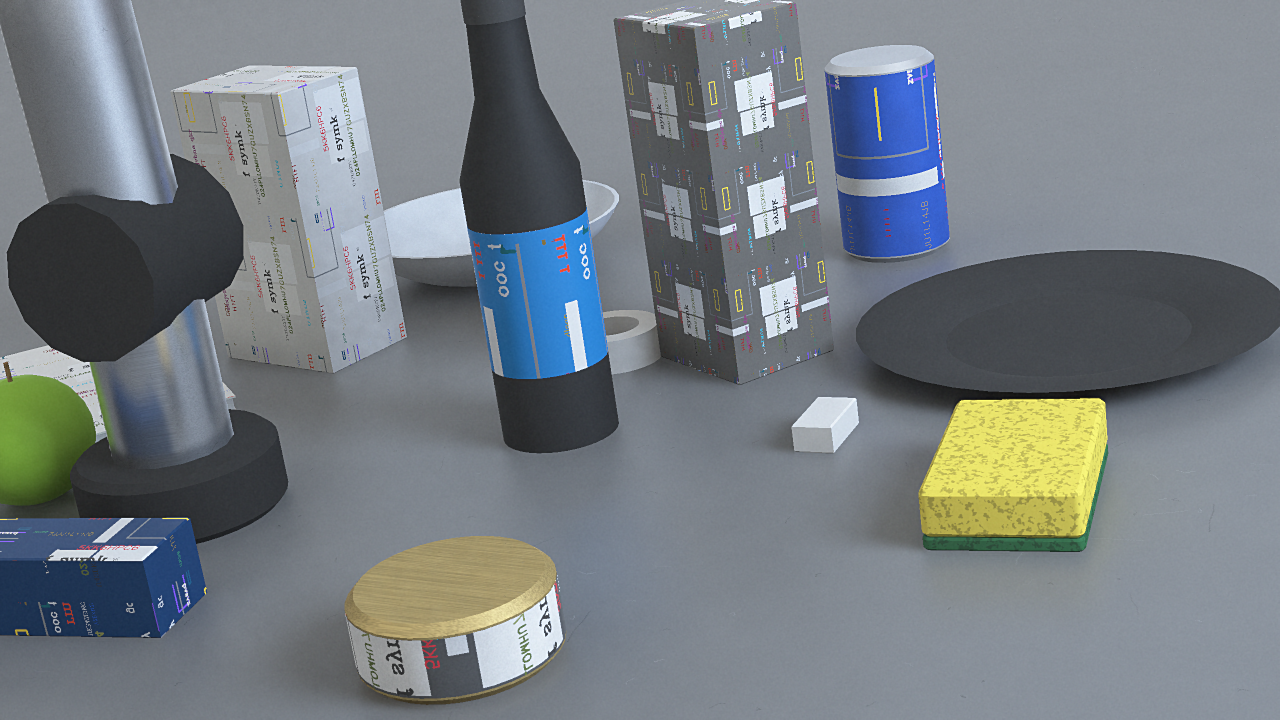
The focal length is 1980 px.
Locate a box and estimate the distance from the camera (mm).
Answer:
(297, 214), 1127 mm

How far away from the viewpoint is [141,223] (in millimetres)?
902

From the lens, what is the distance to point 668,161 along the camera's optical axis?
3.410ft

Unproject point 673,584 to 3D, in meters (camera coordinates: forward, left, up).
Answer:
(0.834, -0.014, -0.094)

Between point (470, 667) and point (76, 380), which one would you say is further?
point (76, 380)

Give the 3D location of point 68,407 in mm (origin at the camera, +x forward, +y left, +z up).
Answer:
(1007, 290, -24)

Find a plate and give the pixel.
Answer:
[1070, 321]

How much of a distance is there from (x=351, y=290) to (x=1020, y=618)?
52.6cm

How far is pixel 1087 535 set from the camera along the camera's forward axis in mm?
817

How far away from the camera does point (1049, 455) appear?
2.752ft

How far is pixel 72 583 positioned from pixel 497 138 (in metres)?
0.28

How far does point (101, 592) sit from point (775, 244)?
1.281ft

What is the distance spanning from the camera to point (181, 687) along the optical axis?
2.646ft

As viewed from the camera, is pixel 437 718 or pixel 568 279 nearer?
pixel 437 718

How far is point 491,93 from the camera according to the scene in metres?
0.95

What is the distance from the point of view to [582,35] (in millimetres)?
2108

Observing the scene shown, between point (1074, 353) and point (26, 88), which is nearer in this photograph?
point (26, 88)

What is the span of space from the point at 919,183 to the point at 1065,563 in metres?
0.43

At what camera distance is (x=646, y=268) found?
4.170 ft
